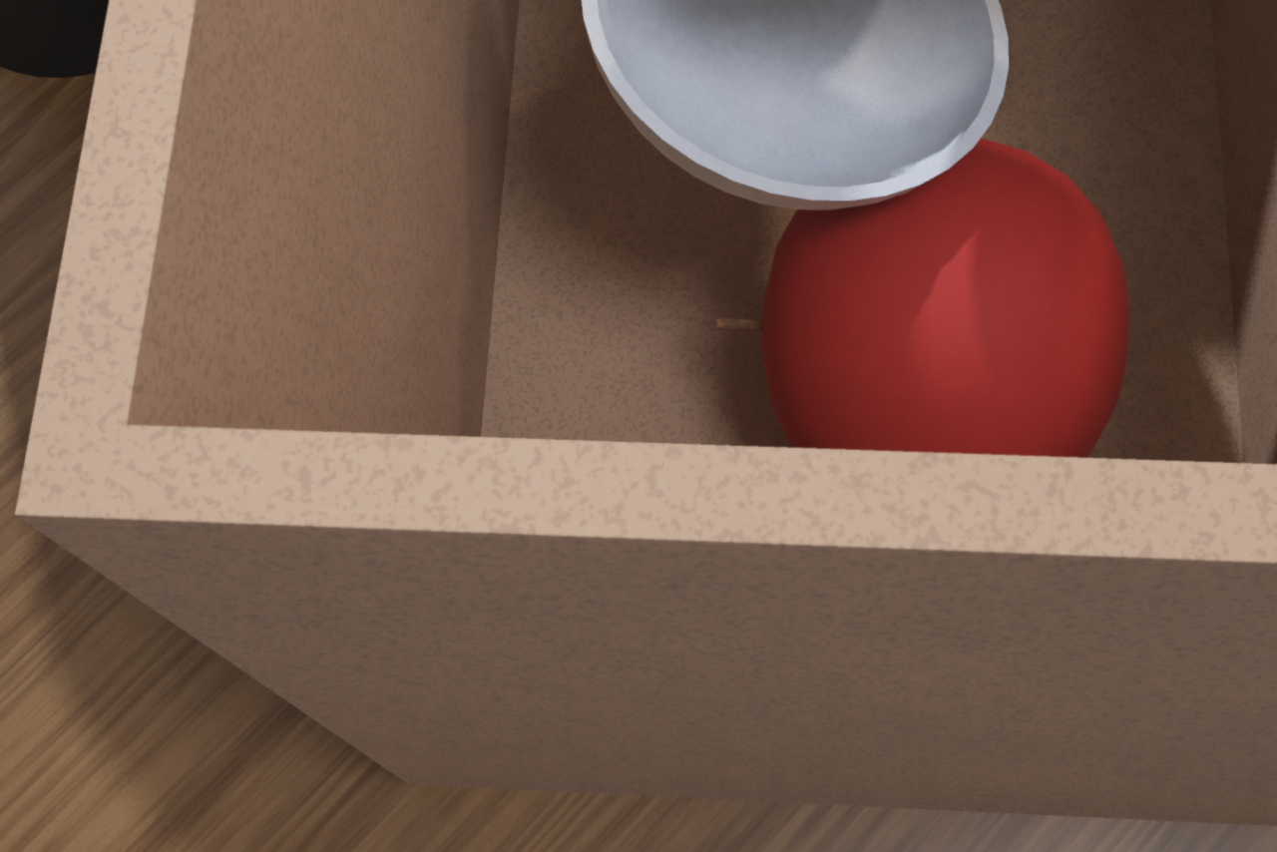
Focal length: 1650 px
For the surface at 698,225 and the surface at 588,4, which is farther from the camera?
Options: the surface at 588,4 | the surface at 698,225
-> the surface at 698,225
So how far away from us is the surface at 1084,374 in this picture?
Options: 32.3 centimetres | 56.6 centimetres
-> 32.3 centimetres
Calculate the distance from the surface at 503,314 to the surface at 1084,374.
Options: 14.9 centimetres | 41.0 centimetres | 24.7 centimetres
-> 14.9 centimetres
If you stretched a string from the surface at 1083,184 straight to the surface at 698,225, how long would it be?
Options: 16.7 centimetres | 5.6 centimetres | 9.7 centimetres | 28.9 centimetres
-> 9.7 centimetres
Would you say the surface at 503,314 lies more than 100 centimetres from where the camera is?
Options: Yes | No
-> No
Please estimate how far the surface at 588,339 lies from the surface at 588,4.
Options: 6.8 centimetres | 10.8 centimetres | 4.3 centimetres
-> 10.8 centimetres
